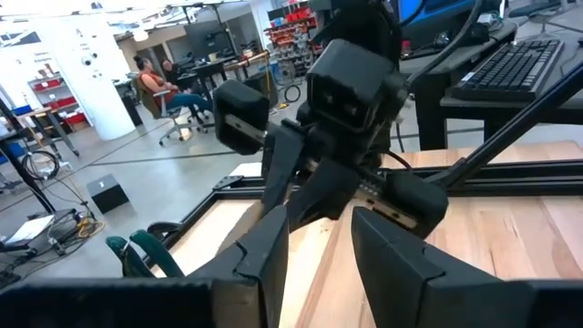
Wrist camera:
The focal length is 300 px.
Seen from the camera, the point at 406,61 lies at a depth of 0.85 metres.
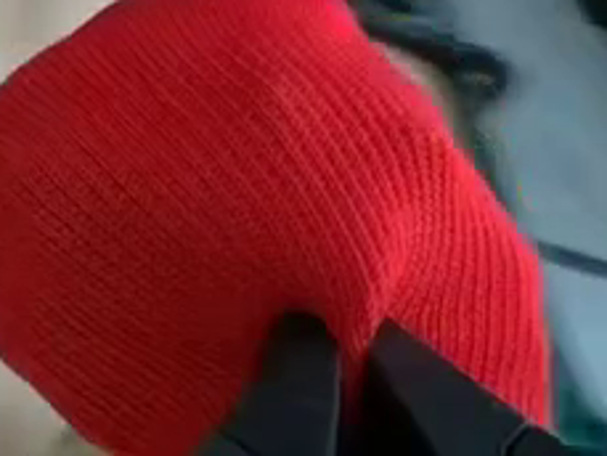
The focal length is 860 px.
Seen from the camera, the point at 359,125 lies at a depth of 0.11 metres.
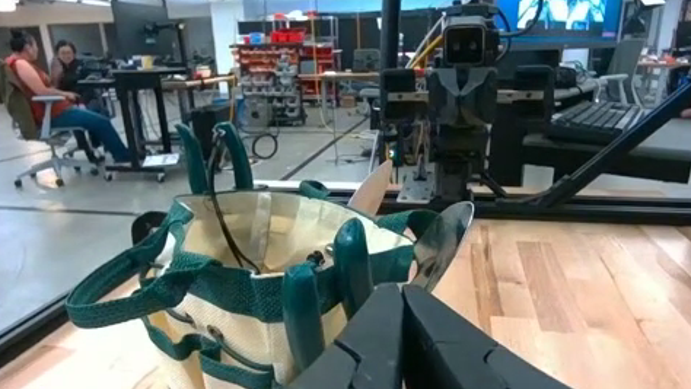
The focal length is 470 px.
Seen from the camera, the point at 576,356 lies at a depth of 0.38 metres.
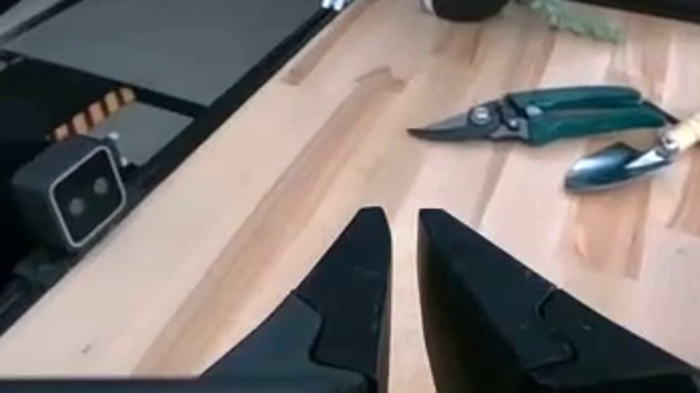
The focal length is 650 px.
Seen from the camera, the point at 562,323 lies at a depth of 0.07 metres.
